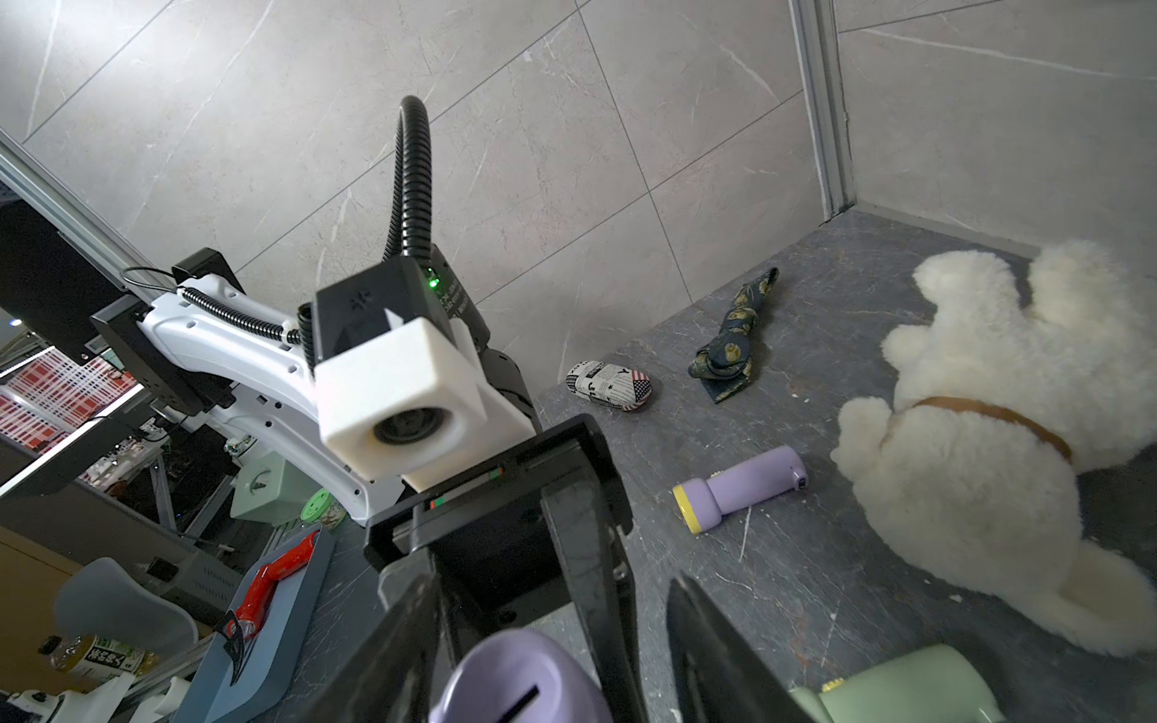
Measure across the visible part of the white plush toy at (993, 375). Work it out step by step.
True span ≈ 22.7 cm
Edge pixels: (993, 255), (993, 594)
Span in pixels = 594 - 255 = 339 px
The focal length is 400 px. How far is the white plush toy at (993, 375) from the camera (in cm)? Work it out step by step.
Depth = focal length * true span / span in pixels = 400 * 22.7 / 339 = 26.8 cm
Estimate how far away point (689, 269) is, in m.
0.740
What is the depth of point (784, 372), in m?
0.493
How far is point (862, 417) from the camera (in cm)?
30.5
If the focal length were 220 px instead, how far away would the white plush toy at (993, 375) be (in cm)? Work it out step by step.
Depth = focal length * true span / span in pixels = 220 * 22.7 / 339 = 14.7 cm
